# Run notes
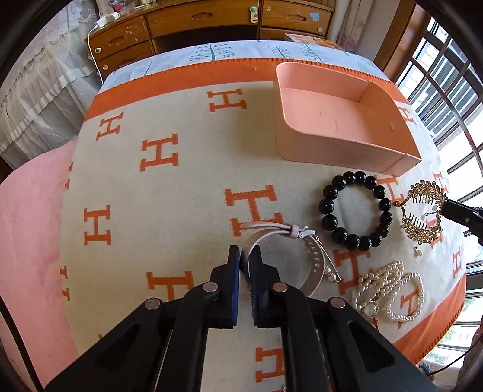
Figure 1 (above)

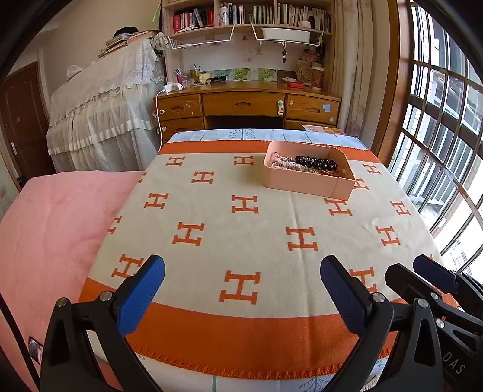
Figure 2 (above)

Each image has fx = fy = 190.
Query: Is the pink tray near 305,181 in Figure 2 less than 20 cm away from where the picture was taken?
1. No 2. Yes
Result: 1. No
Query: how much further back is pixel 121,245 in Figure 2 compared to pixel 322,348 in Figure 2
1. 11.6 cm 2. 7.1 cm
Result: 1. 11.6 cm
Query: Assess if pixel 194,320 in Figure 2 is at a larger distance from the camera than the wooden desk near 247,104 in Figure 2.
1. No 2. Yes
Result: 1. No
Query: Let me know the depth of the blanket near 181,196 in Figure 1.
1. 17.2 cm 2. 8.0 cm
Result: 1. 17.2 cm
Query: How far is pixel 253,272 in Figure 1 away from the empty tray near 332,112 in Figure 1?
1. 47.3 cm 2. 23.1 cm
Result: 2. 23.1 cm
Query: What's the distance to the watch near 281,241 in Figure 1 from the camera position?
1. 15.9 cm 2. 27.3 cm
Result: 1. 15.9 cm
